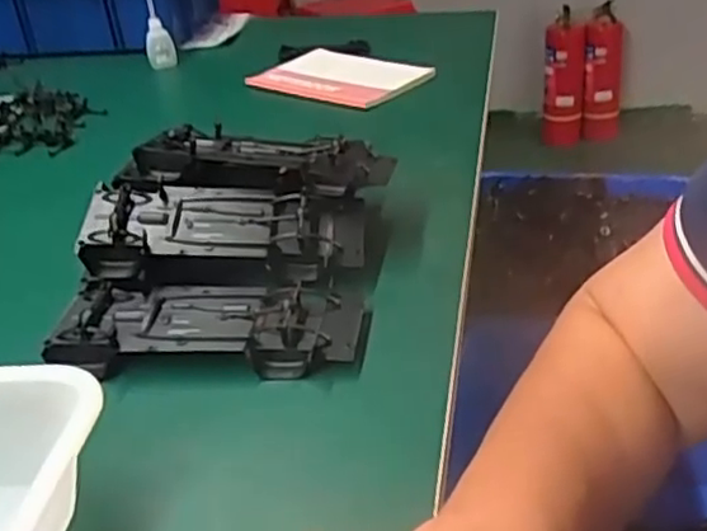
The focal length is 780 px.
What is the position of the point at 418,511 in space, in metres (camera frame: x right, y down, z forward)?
(0.036, 0.131, 0.420)

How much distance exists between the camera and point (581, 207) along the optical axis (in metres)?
1.572

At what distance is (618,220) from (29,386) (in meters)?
1.260

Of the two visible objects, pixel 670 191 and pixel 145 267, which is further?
pixel 670 191

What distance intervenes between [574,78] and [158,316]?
92.70 inches

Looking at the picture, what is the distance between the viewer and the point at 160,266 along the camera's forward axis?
1.825 feet

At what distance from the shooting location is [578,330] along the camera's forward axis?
351 mm

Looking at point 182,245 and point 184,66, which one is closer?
point 182,245

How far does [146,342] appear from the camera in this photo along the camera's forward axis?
1.660 feet

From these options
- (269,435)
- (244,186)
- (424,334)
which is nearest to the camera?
(269,435)

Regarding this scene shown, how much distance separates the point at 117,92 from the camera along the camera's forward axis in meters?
1.020

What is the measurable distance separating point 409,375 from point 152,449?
15.1cm

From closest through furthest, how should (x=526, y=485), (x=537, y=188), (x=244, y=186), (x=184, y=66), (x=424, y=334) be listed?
1. (x=526, y=485)
2. (x=424, y=334)
3. (x=244, y=186)
4. (x=184, y=66)
5. (x=537, y=188)

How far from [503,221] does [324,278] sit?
105.7cm

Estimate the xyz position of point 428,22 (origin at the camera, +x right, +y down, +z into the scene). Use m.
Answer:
(0.119, -0.381, 1.204)

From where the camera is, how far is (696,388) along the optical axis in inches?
13.02

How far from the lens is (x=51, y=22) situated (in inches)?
46.64

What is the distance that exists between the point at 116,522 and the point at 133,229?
0.735 ft

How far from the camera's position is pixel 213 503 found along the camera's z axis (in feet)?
1.357

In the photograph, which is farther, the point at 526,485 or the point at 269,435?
the point at 269,435

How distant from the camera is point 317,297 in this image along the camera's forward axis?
0.540 meters

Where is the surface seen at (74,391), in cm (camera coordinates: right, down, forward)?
(-13.5, 6.1, 40.3)

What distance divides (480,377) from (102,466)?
564mm
